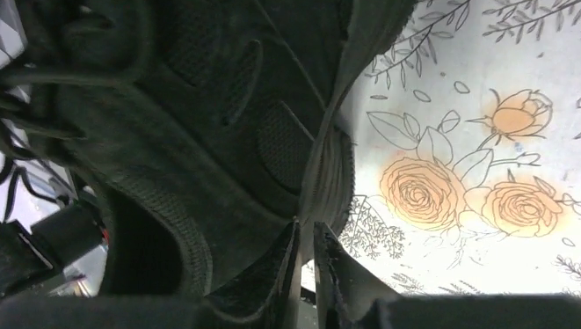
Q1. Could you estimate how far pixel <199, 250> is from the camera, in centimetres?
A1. ~13.4 cm.

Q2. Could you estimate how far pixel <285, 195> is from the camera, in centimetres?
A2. ~15.1 cm.

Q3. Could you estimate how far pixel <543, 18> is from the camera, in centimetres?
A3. ~11.2 cm.

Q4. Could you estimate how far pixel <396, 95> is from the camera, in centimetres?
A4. ~15.4 cm.

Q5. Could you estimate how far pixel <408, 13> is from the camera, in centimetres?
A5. ~13.6 cm.

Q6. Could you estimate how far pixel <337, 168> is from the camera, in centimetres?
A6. ~17.8 cm.

